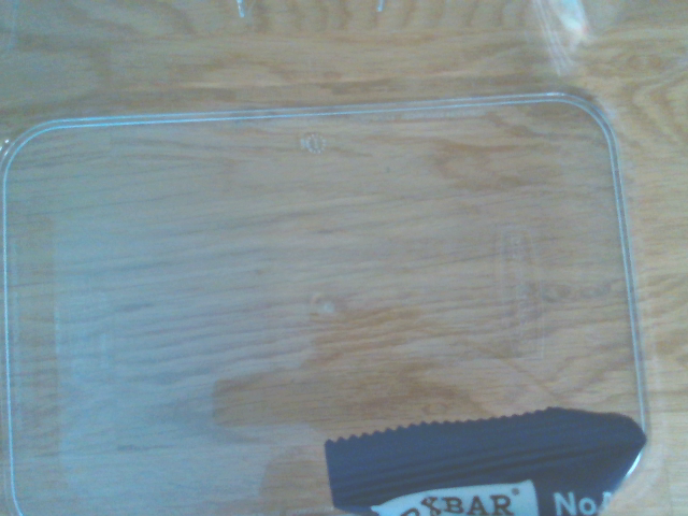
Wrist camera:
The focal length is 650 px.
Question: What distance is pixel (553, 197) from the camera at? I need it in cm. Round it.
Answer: It's 25 centimeters away.

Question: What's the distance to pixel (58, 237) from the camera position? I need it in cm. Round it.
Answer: Somewhere near 23 centimeters.

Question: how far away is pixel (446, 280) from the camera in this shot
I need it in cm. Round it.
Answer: 24 centimeters, roughly.

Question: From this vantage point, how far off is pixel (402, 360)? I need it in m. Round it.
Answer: Approximately 0.24 meters.

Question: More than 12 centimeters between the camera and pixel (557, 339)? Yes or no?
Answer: Yes.

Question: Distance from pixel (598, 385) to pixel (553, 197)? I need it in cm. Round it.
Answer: Somewhere around 7 centimeters.

